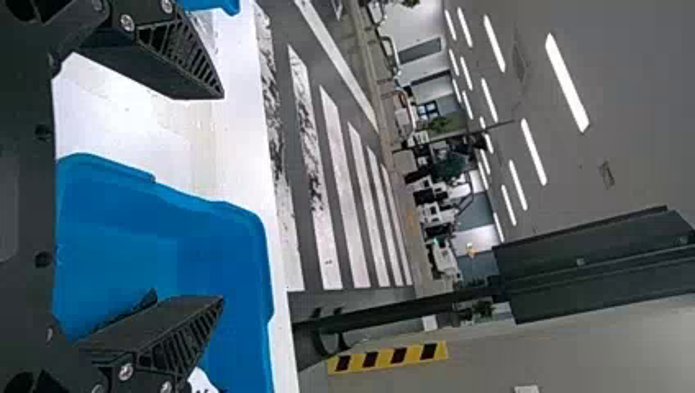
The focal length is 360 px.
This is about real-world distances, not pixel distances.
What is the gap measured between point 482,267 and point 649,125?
842.8 cm

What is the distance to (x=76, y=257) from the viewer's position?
30.1cm

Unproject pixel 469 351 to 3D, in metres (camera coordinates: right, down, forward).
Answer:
(0.690, 0.928, 2.098)

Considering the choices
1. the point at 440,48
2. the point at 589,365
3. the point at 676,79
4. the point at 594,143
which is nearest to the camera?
the point at 589,365

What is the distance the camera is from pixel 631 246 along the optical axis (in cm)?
138.7

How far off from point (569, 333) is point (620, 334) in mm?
239

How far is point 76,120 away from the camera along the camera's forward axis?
1.046 feet

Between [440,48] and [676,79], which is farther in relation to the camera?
[440,48]

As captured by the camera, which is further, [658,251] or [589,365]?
[589,365]

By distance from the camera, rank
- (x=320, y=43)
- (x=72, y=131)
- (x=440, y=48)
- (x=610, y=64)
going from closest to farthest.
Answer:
(x=72, y=131) < (x=610, y=64) < (x=320, y=43) < (x=440, y=48)

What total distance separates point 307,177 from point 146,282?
2548 millimetres

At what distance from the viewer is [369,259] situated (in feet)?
13.430

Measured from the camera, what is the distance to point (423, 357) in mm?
2168

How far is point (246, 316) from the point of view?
1.284 feet

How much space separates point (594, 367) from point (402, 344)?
3.475 ft

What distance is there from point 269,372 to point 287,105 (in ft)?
8.918

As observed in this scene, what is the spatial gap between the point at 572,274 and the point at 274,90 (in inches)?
88.86

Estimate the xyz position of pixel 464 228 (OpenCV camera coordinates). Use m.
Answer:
(3.103, 0.935, 9.902)

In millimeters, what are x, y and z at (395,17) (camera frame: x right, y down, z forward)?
(956, -3989, 7939)

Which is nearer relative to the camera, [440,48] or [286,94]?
[286,94]

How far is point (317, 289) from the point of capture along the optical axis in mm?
2535

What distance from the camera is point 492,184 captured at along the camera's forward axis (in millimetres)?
9227

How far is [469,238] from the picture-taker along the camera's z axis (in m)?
9.892
